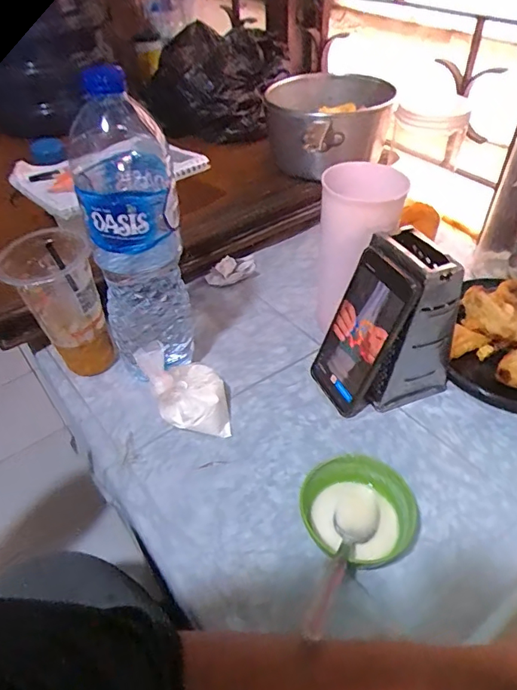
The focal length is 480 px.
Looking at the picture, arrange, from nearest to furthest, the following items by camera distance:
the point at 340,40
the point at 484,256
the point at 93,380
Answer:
1. the point at 93,380
2. the point at 484,256
3. the point at 340,40

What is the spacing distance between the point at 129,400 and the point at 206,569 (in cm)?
22.0

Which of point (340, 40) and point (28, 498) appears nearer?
point (340, 40)

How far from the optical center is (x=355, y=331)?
49.0 centimetres

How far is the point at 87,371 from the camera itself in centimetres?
56.3

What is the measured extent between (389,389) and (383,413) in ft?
0.099

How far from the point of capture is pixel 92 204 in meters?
0.406

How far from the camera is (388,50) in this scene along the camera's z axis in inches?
31.53

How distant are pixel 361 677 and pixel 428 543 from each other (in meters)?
0.176

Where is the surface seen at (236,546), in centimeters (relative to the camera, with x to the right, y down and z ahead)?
(-1.9, 17.5, 41.7)

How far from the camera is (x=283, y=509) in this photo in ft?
1.453

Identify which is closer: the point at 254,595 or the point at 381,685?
the point at 381,685

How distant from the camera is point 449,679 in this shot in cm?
24.3

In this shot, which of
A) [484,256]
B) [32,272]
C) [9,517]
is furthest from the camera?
[9,517]

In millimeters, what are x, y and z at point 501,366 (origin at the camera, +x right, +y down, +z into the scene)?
(266, 23, 527)

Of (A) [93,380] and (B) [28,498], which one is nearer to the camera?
(A) [93,380]

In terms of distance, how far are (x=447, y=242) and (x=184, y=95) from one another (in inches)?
19.42

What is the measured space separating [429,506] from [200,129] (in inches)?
29.10

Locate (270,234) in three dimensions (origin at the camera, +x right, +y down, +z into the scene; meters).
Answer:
(0.019, -0.172, 0.747)

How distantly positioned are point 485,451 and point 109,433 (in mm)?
389

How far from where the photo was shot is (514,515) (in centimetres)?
43.3

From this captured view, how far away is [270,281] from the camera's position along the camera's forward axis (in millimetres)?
701

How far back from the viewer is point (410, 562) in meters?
0.406
